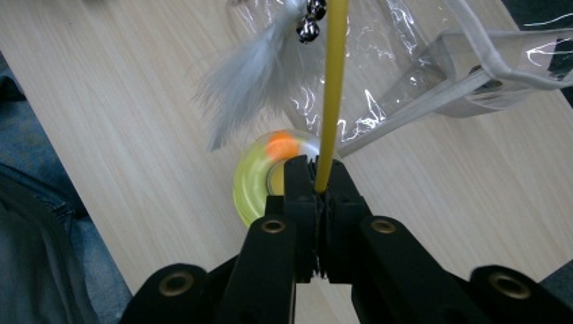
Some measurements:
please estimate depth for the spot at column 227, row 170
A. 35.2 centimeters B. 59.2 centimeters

A

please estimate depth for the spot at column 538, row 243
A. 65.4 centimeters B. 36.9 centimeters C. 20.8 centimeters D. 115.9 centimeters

B

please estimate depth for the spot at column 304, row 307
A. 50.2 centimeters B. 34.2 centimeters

B

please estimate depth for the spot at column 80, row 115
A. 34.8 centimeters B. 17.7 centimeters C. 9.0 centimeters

A

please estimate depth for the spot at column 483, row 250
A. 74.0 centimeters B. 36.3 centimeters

B

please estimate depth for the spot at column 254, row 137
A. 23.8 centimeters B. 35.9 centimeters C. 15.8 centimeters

B

